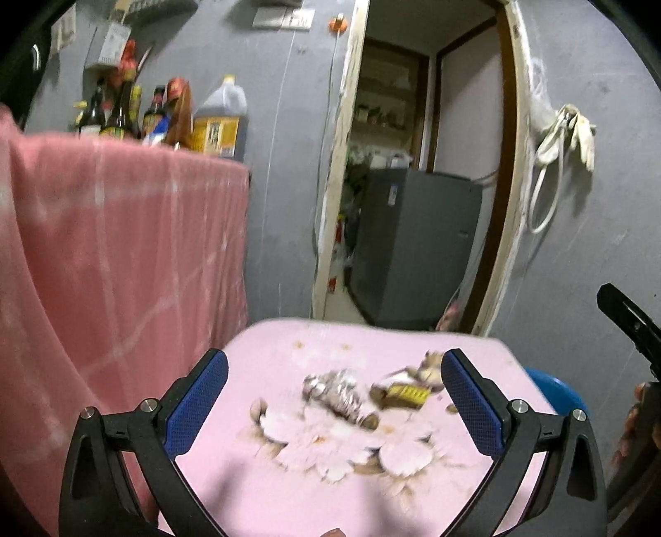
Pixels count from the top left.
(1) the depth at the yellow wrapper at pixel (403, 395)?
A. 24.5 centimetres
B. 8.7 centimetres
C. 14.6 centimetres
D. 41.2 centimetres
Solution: A
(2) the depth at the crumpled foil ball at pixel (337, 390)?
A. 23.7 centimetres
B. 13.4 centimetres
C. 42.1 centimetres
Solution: A
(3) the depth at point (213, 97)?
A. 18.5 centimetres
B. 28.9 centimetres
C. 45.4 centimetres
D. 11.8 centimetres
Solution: C
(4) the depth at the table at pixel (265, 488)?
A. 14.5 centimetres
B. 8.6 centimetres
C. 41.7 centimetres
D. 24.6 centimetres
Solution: A
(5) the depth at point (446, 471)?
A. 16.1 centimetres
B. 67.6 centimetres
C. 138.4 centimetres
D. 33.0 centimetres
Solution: A
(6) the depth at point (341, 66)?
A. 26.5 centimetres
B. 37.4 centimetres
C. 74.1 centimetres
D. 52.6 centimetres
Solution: D
